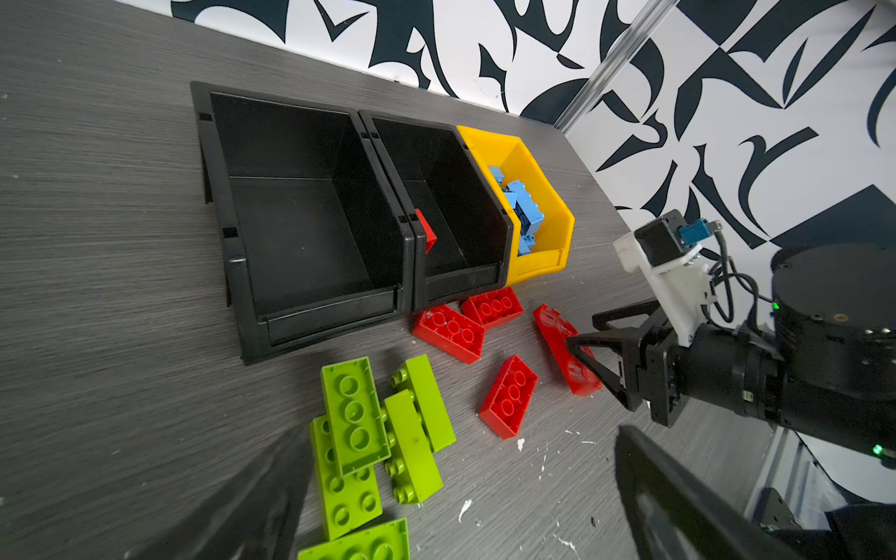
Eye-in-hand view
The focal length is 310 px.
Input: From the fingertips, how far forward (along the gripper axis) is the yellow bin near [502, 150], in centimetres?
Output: 40.2 centimetres
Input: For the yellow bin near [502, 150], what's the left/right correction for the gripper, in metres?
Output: Right 0.067 metres
